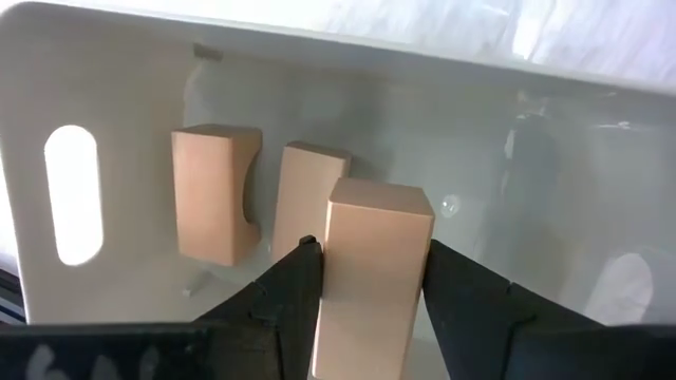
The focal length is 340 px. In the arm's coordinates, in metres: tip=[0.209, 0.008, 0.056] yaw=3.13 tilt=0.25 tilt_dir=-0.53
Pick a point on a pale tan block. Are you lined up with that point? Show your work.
Pale tan block: pixel (372, 226)
Spot straight below the gripper: (372, 252)
Error right in the picture ≈ 0.002 m
Error up in the picture ≈ 0.013 m
Picture right, in the arm's axes = (cos(yaw), sin(yaw)) = (cos(3.13), sin(3.13)) = (-1.000, 0.012)
Picture up, in the arm's axes = (-sin(yaw), cos(yaw)) = (-0.012, -1.000)
Move = error right × picture right + error up × picture up = 0.002 × (-1.000, 0.012) + 0.013 × (-0.012, -1.000) = (-0.002, -0.013) m
Target = tip + move = (0.209, 0.008) + (-0.002, -0.013) = (0.207, -0.005) m
Distance to move = √((-0.002)² + (-0.013)²) = 0.013 m
Lined up (within 0.02 m)? 0.013 < 0.02, so yes
